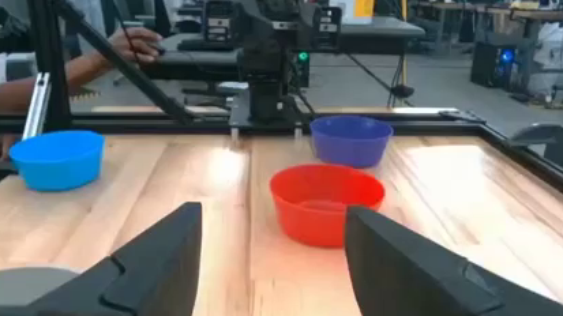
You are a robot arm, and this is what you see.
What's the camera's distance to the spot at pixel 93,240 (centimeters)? roughly 43.6 centimeters
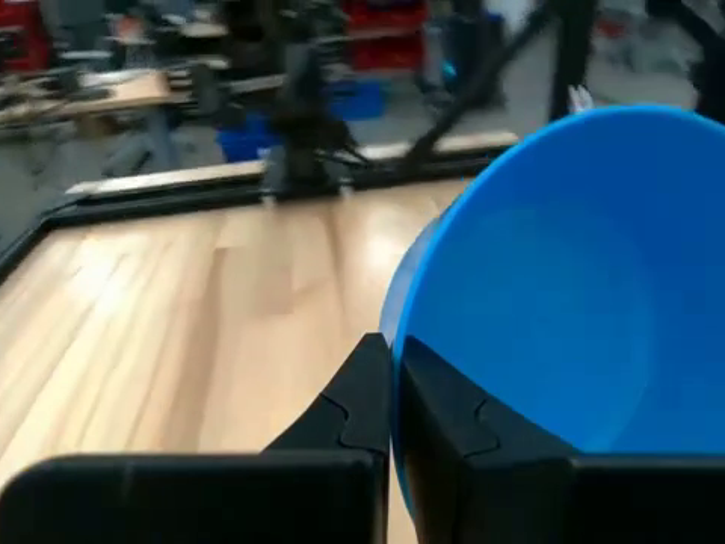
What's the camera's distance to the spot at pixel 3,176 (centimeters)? roughly 349.4 centimeters
